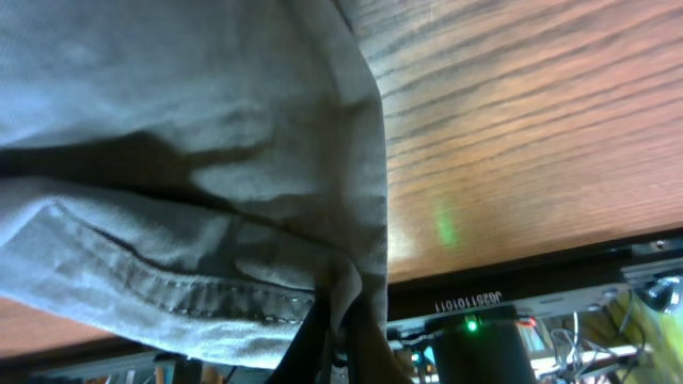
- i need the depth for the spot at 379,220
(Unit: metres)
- about 0.122 metres
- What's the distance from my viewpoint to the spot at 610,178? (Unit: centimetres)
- about 16.4 centimetres
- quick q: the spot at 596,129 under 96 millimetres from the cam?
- no
